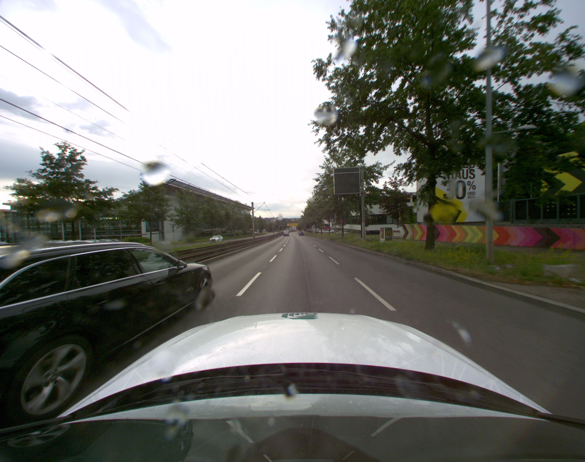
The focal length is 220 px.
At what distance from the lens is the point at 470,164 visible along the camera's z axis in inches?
354

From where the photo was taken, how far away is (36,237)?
191ft

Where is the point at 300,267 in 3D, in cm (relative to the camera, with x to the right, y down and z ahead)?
(14, 157, 916)

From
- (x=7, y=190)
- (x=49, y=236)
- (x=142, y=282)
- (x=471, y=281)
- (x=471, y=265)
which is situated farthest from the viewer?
(x=49, y=236)

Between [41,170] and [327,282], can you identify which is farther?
[41,170]

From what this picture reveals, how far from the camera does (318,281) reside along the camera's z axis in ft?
21.5

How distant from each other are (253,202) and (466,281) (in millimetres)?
38957

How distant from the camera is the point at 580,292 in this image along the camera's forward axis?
4693 mm

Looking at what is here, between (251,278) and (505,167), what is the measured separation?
11655mm

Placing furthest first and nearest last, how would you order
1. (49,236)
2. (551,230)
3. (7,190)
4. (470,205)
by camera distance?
(49,236), (7,190), (470,205), (551,230)

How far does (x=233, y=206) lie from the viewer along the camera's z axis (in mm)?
79616

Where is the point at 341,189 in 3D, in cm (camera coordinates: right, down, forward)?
(414, -370, 2032)

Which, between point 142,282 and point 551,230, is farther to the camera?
point 551,230

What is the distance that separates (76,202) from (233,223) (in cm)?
5467

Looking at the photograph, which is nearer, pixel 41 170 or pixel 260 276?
pixel 260 276

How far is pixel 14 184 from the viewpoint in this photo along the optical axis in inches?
870

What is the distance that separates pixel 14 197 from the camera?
22.0 meters

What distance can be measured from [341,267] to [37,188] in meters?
30.8

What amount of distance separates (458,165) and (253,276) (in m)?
9.60

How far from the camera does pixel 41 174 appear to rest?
2221 cm

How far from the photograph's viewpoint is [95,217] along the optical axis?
25236 mm

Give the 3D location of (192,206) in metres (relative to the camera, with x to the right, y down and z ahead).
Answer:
(-22.93, -5.11, 48.09)

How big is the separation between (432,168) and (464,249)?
146 inches
